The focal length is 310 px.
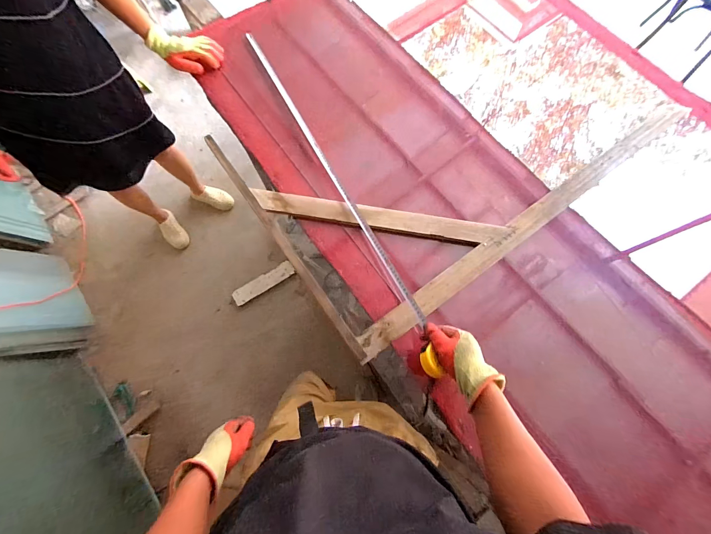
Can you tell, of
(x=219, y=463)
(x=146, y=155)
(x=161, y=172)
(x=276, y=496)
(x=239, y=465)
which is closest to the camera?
(x=276, y=496)

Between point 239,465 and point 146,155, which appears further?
point 146,155

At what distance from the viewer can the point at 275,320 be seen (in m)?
1.557

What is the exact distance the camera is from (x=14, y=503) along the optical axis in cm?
156.6

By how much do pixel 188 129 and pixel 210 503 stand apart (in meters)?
1.944

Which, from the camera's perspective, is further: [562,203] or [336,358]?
[336,358]

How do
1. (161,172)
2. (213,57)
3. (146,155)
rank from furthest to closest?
(161,172) → (146,155) → (213,57)

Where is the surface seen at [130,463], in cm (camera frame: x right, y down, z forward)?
(-96.0, 83.8, 132.0)

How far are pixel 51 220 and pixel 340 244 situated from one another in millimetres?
1870

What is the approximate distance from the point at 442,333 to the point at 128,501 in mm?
1553

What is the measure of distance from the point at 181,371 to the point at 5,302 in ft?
3.012

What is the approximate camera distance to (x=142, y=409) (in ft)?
4.696

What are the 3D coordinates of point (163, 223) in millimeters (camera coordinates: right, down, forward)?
(-1041, -238, 1679)

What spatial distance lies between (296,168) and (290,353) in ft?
3.203

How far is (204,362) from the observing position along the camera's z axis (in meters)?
1.553

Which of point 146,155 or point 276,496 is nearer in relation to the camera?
point 276,496

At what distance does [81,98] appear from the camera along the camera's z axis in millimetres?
1003

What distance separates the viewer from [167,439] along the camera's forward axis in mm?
1417

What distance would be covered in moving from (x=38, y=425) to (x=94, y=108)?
1714 mm

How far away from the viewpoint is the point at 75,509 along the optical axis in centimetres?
167.6

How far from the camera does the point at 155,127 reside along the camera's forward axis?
1.208 m

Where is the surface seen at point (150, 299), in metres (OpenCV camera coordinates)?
(-1.107, 0.176, 1.671)

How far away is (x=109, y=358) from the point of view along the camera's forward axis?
1.565 meters
